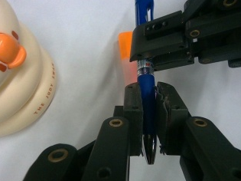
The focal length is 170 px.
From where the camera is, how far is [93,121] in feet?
0.570

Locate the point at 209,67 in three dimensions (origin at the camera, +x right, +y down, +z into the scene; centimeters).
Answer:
(10.7, -2.7, 19.3)

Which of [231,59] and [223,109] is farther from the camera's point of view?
[223,109]

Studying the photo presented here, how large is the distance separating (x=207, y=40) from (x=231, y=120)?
0.111 m

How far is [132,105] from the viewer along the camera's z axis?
7.7 centimetres

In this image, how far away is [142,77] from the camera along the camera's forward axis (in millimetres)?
95

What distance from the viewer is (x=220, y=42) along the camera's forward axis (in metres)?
0.108

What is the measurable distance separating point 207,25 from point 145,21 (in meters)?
0.048

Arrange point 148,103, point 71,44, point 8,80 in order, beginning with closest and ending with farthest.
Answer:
point 148,103, point 8,80, point 71,44

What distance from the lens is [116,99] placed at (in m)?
0.181

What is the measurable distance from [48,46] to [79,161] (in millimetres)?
176

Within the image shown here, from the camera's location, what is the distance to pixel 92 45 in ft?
0.670

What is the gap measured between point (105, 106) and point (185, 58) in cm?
10.3

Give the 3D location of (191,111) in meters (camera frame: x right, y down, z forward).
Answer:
(0.078, 0.023, 0.176)

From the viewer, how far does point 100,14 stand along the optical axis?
0.220 m

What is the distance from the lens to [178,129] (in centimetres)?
7.3

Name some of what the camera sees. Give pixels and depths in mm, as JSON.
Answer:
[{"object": "blue pen", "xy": [146, 99], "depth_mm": 91}]

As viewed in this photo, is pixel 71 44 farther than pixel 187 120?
Yes
